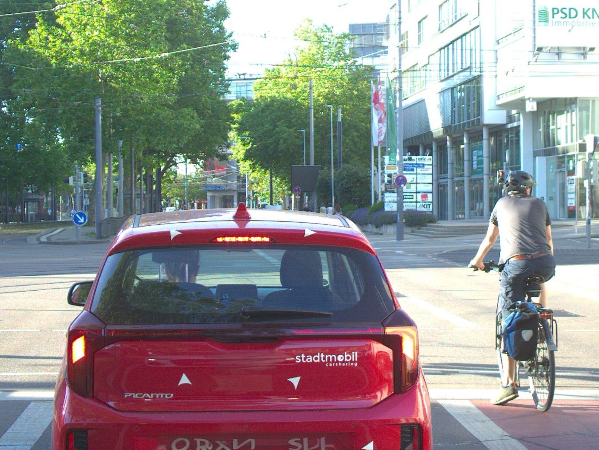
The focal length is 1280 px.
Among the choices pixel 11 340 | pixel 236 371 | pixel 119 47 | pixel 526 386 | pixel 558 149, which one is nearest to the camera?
pixel 236 371

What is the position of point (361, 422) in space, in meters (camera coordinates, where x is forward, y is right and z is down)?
(5.14, 0.25, 0.78)

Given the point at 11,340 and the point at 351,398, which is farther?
the point at 11,340

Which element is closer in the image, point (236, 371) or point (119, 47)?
point (236, 371)

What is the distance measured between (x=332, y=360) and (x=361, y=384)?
0.15m

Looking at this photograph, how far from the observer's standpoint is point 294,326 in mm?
5155

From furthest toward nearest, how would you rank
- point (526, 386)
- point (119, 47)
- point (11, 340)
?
point (119, 47) → point (11, 340) → point (526, 386)

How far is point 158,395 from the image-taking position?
509cm

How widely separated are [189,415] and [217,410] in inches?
5.4

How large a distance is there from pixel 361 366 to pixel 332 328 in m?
0.19

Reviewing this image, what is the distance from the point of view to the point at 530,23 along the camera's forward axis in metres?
70.0

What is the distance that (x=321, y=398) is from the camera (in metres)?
5.09

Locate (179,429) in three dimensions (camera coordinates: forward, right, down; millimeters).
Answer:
(5079, -475, 802)

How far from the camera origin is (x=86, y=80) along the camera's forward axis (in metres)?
64.9

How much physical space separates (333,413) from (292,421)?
17cm

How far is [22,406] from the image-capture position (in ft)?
31.7

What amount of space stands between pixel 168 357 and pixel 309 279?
67cm

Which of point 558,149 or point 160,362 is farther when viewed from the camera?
point 558,149

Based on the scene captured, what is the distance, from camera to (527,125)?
79.1 metres

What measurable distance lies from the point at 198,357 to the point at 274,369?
1.01 ft

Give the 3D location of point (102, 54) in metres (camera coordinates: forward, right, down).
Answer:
(62.42, -9.57, -8.19)

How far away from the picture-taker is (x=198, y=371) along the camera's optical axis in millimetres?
5126

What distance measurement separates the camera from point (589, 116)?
6683 cm
